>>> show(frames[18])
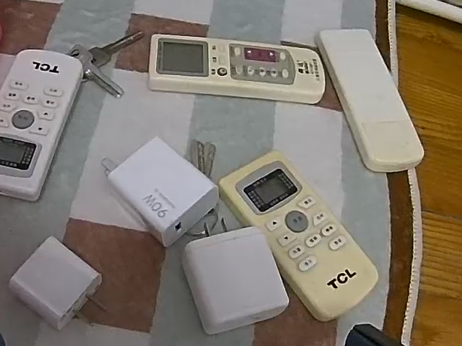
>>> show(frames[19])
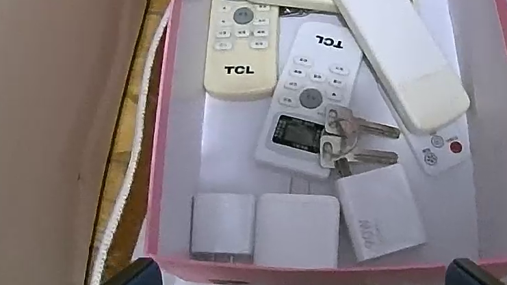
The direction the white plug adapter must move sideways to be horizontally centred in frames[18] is right.
